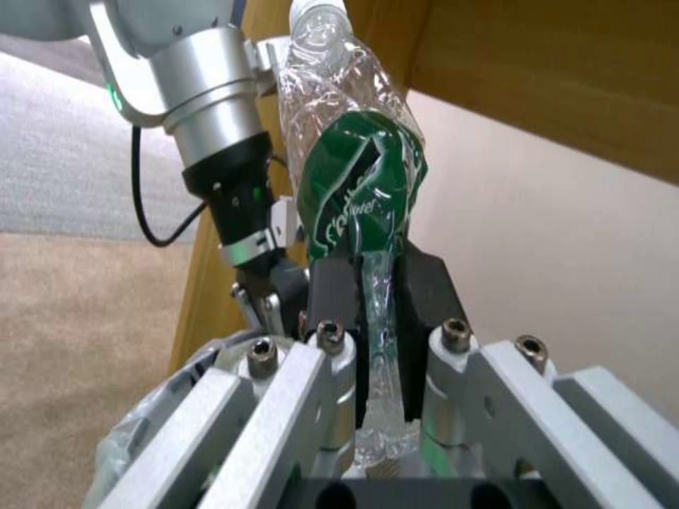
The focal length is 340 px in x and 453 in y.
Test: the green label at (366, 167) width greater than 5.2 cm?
No
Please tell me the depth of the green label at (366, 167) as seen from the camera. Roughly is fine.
About 0.11 m
